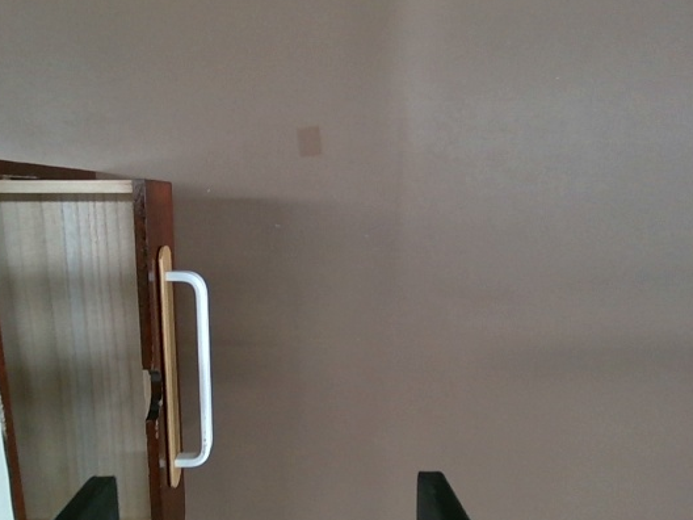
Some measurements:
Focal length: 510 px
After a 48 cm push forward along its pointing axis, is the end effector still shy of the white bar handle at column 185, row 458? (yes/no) No.
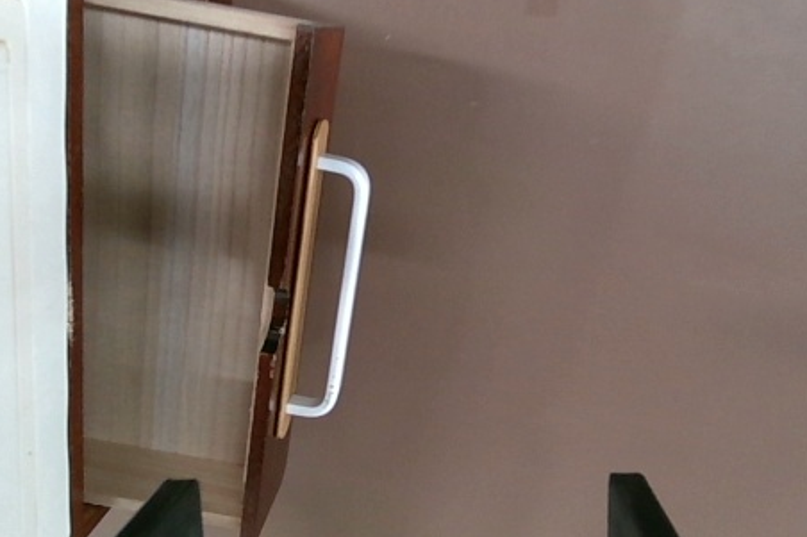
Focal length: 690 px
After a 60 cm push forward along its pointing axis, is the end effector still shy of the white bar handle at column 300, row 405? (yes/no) No.
